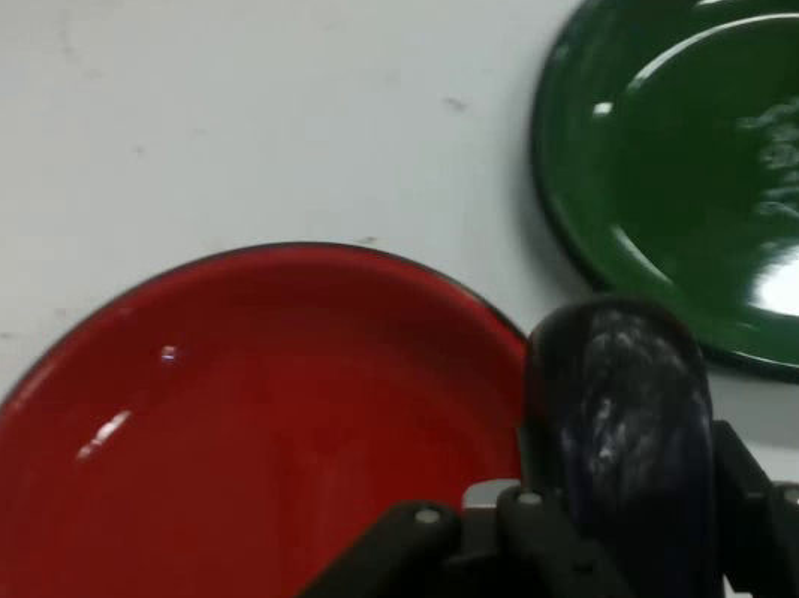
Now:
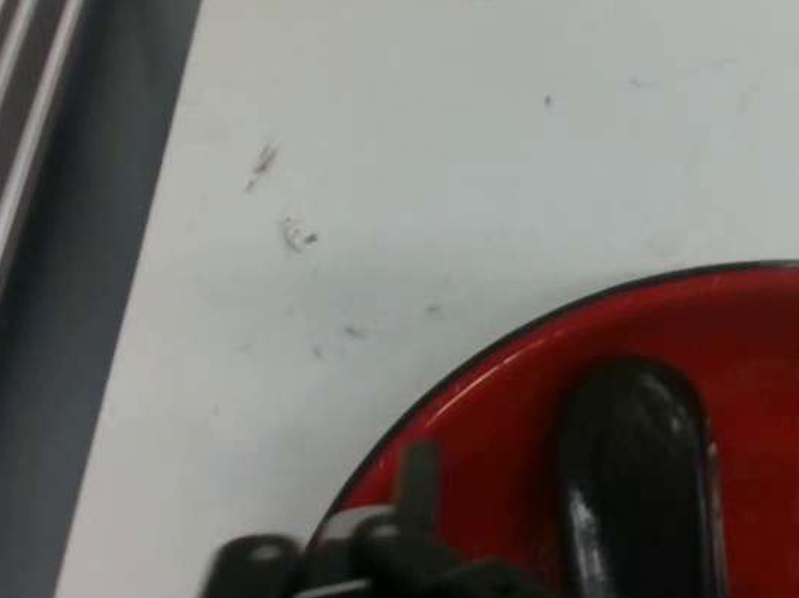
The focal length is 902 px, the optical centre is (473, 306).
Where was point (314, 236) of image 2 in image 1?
out of view
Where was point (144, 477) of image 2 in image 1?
out of view
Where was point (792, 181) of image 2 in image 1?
[309, 192]
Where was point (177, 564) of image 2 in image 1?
out of view
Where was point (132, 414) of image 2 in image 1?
out of view
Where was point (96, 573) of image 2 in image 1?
out of view
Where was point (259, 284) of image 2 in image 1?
out of view
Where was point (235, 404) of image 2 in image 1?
out of view
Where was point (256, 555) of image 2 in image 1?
on the gripper
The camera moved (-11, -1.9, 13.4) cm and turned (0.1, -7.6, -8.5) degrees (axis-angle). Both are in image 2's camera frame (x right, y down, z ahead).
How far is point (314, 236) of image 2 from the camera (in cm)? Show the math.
Match in image 1: out of view, so can't triangulate
Depth ≈ 30.6 cm
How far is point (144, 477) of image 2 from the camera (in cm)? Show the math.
Match in image 1: out of view, so can't triangulate
Depth ≈ 27.6 cm
